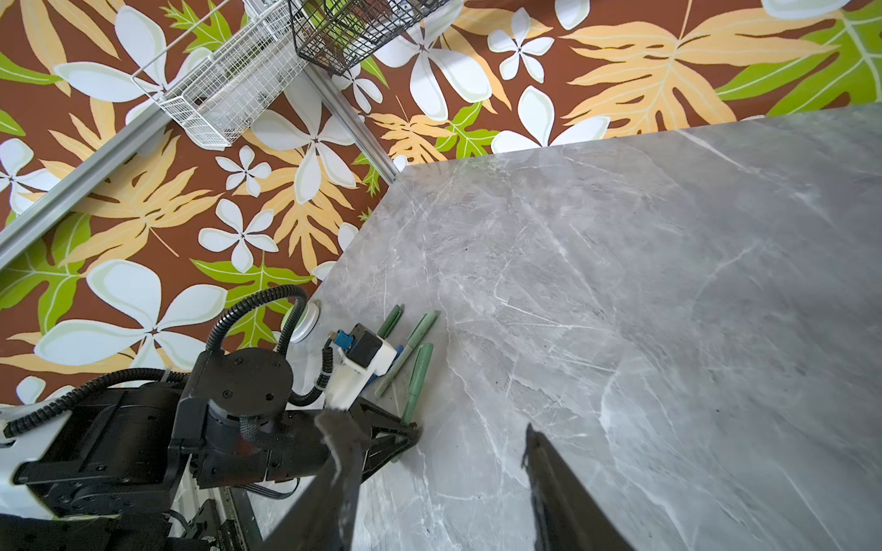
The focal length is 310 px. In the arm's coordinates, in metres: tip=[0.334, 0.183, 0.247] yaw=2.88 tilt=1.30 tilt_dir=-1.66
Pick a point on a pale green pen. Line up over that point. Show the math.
Pale green pen: pixel (424, 326)
Going straight down, the gripper lands at: (601, 541)
Error right in the image ≈ -0.161 m
Error up in the image ≈ 0.242 m
Image right, in the arm's axes = (cos(yaw), sin(yaw)) = (cos(2.88), sin(2.88)) = (-0.966, 0.259)
Image up, in the arm's axes = (-sin(yaw), cos(yaw)) = (-0.259, -0.966)
Move = error right · image right + error up · image up = -0.161 · (-0.966, 0.259) + 0.242 · (-0.259, -0.966) = (0.093, -0.275) m
New position = tip + move = (0.334, 0.183) + (0.093, -0.275) = (0.427, -0.092) m
Distance to move = √(0.093² + (-0.275)²) = 0.290 m
Lined up to begin with (within 0.02 m)? 0.290 ≥ 0.02, so no
